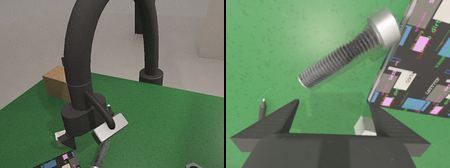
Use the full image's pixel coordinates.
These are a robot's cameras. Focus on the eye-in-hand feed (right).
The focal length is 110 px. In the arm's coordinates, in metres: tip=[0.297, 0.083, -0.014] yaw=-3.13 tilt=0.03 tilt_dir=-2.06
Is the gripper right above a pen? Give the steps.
Pen: at (262, 110)
Where the gripper would land: (334, 91)
Error right in the picture ≈ -0.097 m
Error up in the picture ≈ -0.030 m
Picture right, in the arm's axes = (cos(yaw), sin(yaw)) = (cos(-3.13), sin(-3.13)) = (-1.000, -0.012)
Picture up, in the arm's axes = (-sin(yaw), cos(yaw)) = (0.012, -1.000)
Move = error right × picture right + error up × picture up = -0.097 × (-1.000, -0.012) + (-0.030) × (0.012, -1.000) = (0.097, 0.031) m
New position = tip + move = (0.297, 0.083) + (0.097, 0.031) = (0.394, 0.114) m
Length of the move = √(0.097² + 0.031²) = 0.102 m
Lined up (within 0.02 m)? 0.102 ≥ 0.02, so no
